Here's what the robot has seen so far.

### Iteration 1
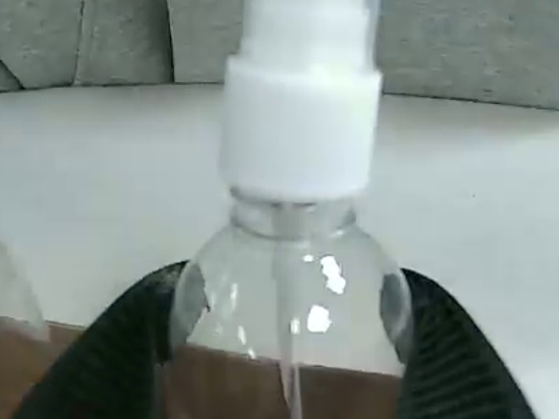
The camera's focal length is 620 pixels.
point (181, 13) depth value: 0.291 meters
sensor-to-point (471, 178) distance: 0.307 meters

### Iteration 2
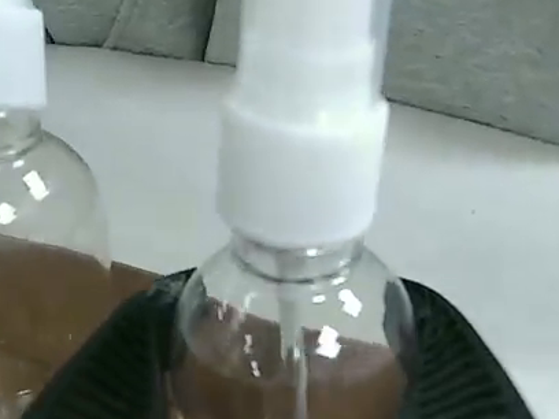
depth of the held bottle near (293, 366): 0.100 meters
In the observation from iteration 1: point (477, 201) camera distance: 0.292 meters

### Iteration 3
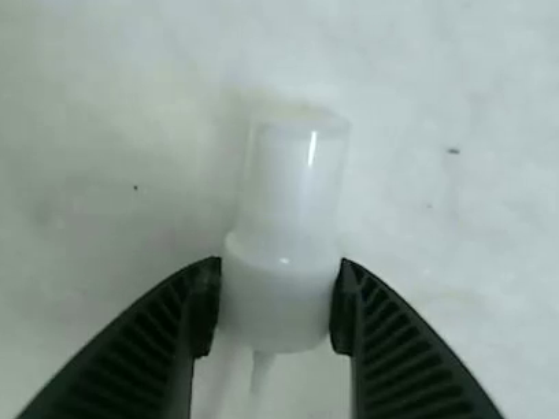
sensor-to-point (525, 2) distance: 0.125 meters

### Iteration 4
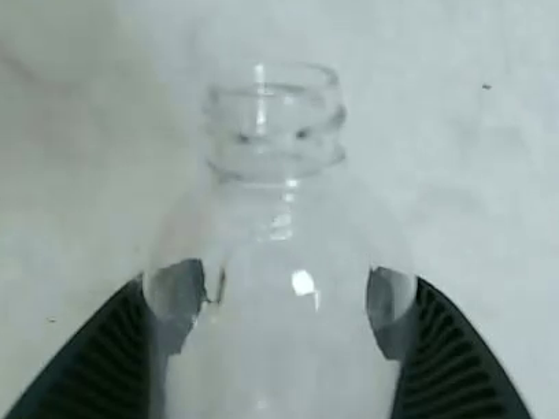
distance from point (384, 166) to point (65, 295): 0.110 meters
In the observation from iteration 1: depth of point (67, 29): 0.323 meters
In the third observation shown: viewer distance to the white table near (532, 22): 0.127 meters
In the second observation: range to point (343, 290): 0.100 meters
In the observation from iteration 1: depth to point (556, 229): 0.272 meters
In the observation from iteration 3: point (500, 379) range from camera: 0.156 meters
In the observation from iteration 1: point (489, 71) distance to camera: 0.274 meters
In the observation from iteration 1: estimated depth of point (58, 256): 0.272 meters
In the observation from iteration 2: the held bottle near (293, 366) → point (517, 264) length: 0.143 meters
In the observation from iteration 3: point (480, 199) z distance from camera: 0.141 meters
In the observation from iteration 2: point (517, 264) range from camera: 0.217 meters
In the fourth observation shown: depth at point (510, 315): 0.198 meters
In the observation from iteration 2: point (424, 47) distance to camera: 0.297 meters
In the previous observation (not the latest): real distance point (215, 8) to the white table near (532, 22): 0.066 meters
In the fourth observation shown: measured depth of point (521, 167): 0.184 meters
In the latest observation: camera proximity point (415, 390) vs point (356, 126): point (415, 390)
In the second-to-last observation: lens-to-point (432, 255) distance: 0.146 meters
